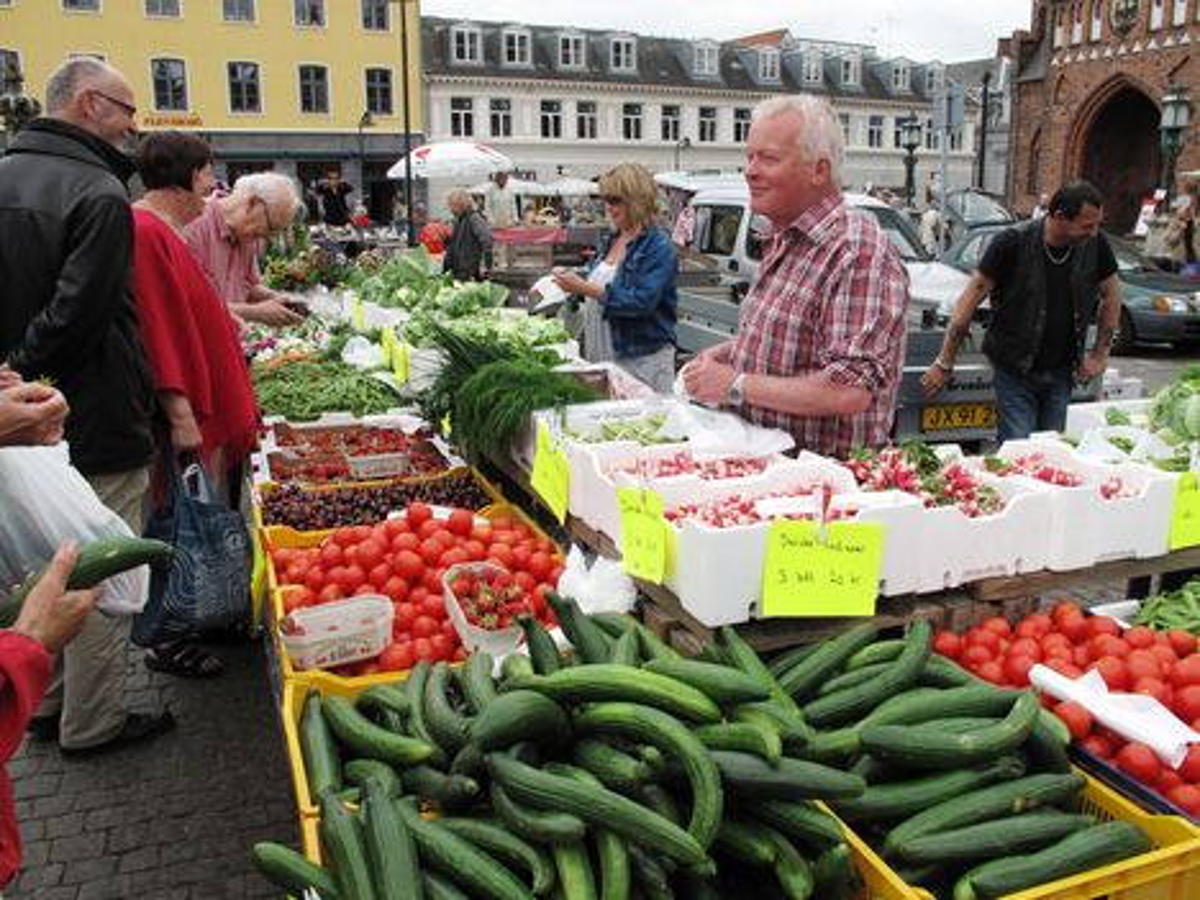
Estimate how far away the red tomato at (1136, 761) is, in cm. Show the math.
Edges: (1120, 749), (1160, 776)
Actual size ≈ 10.5 cm
Size in pixels = √((1160 − 1120)² + (776 − 749)²) = 48 px
Focal length ≈ 1080 px
Distance from the camera = focal length × actual size ÷ size in pixels = 1080 × 10.5 ÷ 48 = 236.2 cm
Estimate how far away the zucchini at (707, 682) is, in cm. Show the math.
Edges: (643, 665), (769, 694)
Actual size ≈ 24.0 cm
Size in pixels = √((769 − 643)² + (694 − 665)²) = 129 px
Distance from the camera = focal length × actual size ÷ size in pixels = 1080 × 24.0 ÷ 129 = 200.9 cm
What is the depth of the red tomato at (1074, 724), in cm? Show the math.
Edges: (1058, 703), (1085, 740)
Actual size ≈ 10.4 cm
Size in pixels = √((1085 − 1058)² + (740 − 703)²) = 46 px
Distance from the camera = focal length × actual size ÷ size in pixels = 1080 × 10.4 ÷ 46 = 244.2 cm
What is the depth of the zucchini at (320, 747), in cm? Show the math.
Edges: (308, 694), (329, 793)
Actual size ≈ 20.9 cm
Size in pixels = √((329 − 308)² + (793 − 694)²) = 101 px
Distance from the camera = focal length × actual size ÷ size in pixels = 1080 × 20.9 ÷ 101 = 223.5 cm
